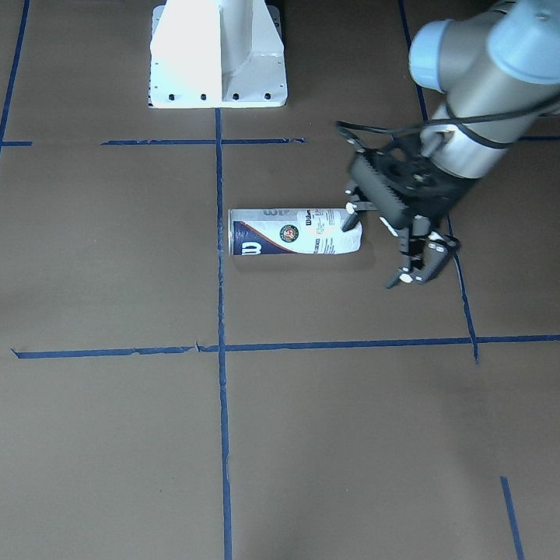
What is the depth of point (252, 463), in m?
0.762
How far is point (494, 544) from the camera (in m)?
0.728
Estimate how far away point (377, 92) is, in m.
1.061
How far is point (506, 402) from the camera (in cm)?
81.7
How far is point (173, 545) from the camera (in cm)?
72.2
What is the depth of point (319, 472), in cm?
76.4
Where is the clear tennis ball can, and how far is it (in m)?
(251, 232), 0.843 m
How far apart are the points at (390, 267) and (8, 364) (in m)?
0.625
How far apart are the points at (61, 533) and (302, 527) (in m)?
0.324
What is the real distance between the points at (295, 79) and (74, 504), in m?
0.840
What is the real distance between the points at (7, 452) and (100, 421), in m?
0.132
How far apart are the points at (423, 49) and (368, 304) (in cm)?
40.5
